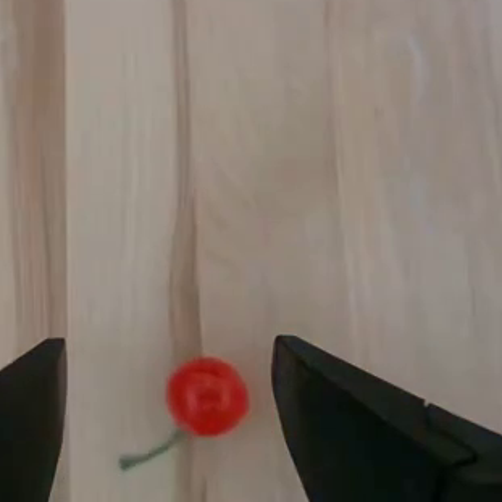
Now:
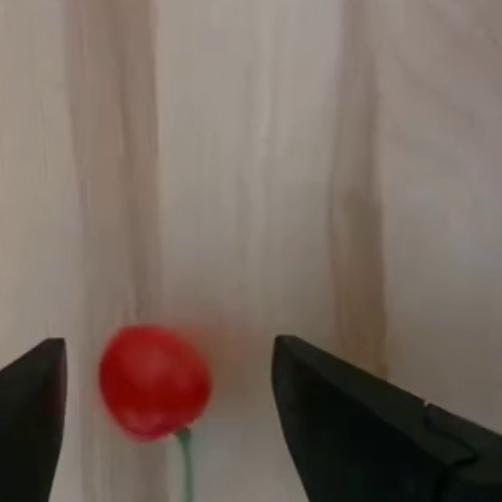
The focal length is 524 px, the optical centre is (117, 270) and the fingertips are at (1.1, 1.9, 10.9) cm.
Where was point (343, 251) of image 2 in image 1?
[177, 324]
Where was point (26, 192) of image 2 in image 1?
out of view
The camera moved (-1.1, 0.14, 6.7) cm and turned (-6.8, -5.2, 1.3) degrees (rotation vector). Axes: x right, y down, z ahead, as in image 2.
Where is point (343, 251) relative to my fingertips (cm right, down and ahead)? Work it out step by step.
Match in image 1: (177, 324)
Lens distortion: small
Without the rotation = (177, 324) rotated by (6.8, 5.2, -1.3) degrees = (226, 260)
Parallax in x = 226 - 343 = -117 px
Pixels from centre = 226 - 117 = 109 px
Depth = (focal length * move right - pixels from centre * move ahead) / parallax = (524 * (-1.1) - 109 * 6.7) / (-117) = (-576.4 - 730.3) / (-117) = -1306.7 / (-117) = 11.2 cm
Right of the camera = (x - centre x) * depth / focal length = (343 - 117) * 11.2 / 524 = 4.8 cm
Down from the camera = (y - centre y) * depth / focal length = (251 - 270) * 11.2 / 524 = -0.4 cm
Offset = (right, down, depth) - fingertips = (4.8, -0.4, 11.2) - (1.1, 1.9, 10.9) = (3.7, -2.3, 0.3) cm
Would closing now pinch that exact spot? no
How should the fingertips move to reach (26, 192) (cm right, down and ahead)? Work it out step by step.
Match in image 1: out of view, so can't triangulate
Estimated depth ~ 13.9 cm
Right of the camera = (x - centre x) * depth / focal length = (26 - 117) * 13.9 / 524 = -2.4 cm
Down from the camera = (y - centre y) * depth / focal length = (192 - 270) * 13.9 / 524 = -2.1 cm
Offset = (right, down, depth) - fingertips = (-2.4, -2.1, 13.9) - (1.1, 1.9, 10.9) = (-3.5, -4.0, 3.0) cm
Would closing now pinch that exact spot? no
